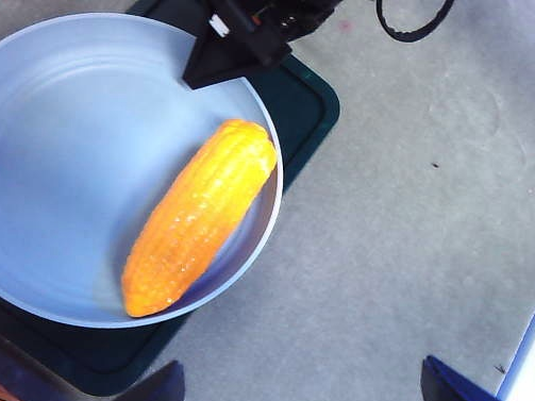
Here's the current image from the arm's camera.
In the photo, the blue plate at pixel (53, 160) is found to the left of the gripper.
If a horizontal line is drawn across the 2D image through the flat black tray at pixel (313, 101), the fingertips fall below it.
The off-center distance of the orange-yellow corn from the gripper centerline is 6.3 centimeters left.
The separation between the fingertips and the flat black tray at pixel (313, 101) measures 29.2 centimeters.
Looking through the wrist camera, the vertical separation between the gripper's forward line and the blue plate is 1.9 centimeters up.
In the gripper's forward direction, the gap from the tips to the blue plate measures 21.3 centimeters.
